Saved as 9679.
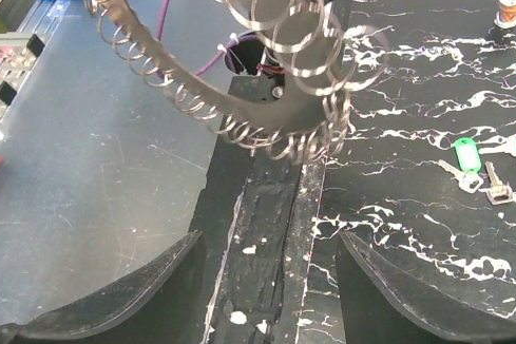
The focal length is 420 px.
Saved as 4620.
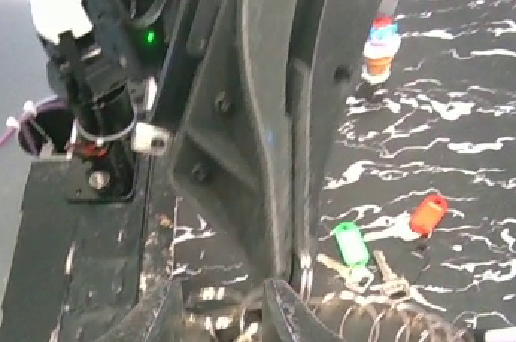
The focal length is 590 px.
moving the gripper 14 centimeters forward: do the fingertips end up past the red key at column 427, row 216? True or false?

false

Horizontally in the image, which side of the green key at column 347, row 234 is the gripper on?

left

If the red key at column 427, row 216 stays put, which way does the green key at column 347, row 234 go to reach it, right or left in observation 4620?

right

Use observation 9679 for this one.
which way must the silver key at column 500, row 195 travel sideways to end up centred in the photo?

left

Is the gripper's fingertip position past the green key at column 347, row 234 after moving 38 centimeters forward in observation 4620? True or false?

true

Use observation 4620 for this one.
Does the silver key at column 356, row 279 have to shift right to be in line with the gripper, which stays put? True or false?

false

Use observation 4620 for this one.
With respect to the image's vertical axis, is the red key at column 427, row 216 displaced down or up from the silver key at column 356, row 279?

up

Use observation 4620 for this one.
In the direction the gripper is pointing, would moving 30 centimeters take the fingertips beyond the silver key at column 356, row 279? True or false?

true

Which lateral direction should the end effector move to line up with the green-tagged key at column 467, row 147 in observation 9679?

right

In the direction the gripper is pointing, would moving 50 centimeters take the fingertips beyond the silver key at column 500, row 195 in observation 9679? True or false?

true

